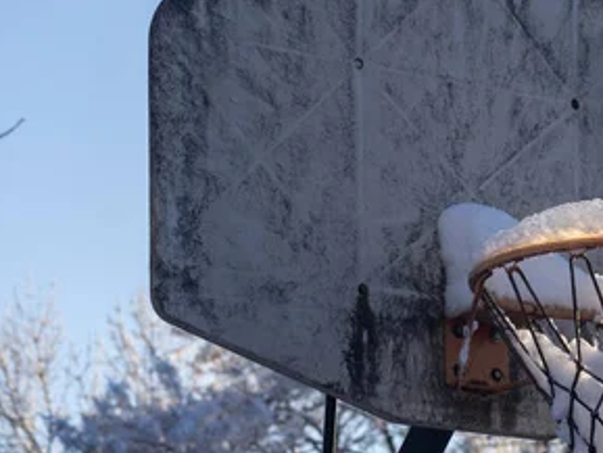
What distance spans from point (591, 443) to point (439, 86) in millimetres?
1302

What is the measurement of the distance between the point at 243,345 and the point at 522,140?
4.06 feet

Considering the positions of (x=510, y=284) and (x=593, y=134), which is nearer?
(x=510, y=284)

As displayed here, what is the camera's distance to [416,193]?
15.3 ft

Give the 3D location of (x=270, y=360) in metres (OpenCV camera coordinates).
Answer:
(-0.08, 0.36, 4.24)

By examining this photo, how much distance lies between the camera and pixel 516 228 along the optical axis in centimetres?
403

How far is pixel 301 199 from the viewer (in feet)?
14.6

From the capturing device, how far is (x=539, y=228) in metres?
3.98

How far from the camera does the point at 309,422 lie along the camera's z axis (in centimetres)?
1710

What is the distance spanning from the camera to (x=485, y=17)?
494cm

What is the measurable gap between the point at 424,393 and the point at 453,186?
65 cm

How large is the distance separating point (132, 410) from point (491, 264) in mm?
13170

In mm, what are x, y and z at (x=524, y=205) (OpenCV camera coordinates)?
(690, -65, 4812)

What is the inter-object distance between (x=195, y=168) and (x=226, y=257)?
260mm

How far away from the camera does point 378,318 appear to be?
448 centimetres

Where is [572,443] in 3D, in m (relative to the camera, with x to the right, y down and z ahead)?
(0.71, 0.57, 4.09)

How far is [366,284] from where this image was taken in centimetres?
451

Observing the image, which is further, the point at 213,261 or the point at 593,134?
the point at 593,134

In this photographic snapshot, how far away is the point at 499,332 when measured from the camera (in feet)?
14.7

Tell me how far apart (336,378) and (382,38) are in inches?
42.3
